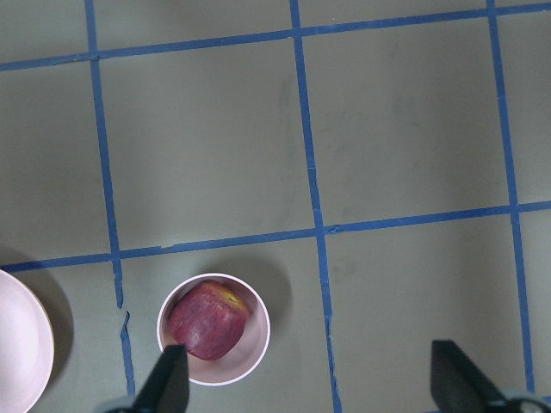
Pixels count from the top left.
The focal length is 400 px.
**Give me the depth of the apple at (207, 321). Report lengths in cm.**
The z-distance from the camera to the apple at (207, 321) is 41.0 centimetres.

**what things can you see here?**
there's a reddish apple-like fruit in a pale pink bowl, part of another pink dish, and a grey surface marked with blue lines, with dark gripper tips at the bottom.

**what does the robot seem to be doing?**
it looks like it may be moving a piece of fruit into or out of a bowl, though the photo alone doesn't show which.

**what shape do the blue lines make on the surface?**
they cross each other to form a grid of roughly rectangular boxes.

